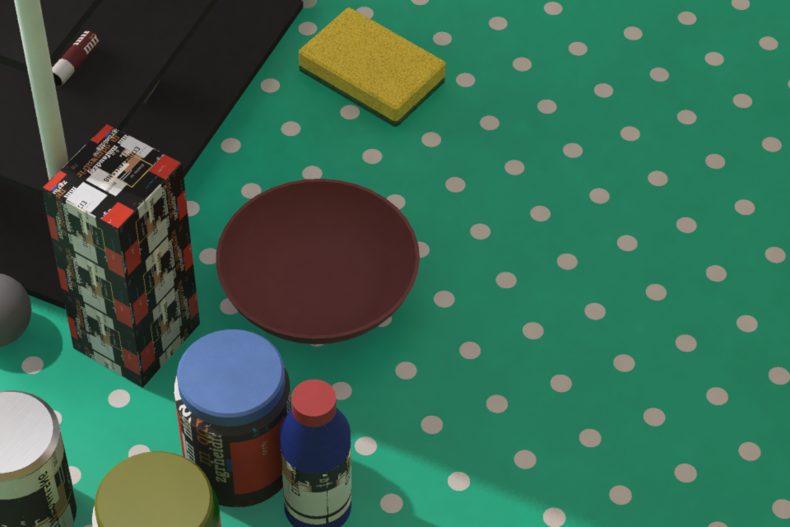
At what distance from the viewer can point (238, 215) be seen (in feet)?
5.117

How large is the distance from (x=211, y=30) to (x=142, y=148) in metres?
0.350

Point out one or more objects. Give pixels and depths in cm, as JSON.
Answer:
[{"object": "battery", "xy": [74, 57], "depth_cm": 150.6}, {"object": "sponge", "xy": [372, 67], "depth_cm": 168.5}]

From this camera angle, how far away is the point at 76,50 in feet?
4.952

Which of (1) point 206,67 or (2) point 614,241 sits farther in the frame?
(1) point 206,67

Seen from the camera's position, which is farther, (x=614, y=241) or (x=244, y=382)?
(x=614, y=241)

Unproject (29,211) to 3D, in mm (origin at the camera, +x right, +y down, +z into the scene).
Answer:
(-295, -42, 1605)

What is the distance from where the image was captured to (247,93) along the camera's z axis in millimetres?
1699

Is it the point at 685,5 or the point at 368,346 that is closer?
the point at 368,346

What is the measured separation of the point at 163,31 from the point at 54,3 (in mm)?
182

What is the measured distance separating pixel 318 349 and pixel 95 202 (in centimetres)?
24.3

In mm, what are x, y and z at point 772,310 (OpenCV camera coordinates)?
(296, 37, 1562)

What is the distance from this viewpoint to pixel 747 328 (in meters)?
1.550

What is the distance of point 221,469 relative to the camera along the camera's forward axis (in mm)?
1400

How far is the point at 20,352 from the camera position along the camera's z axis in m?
1.529

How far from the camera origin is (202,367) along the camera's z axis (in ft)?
4.513

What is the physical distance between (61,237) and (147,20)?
22.1 cm

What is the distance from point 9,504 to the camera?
1.357 m
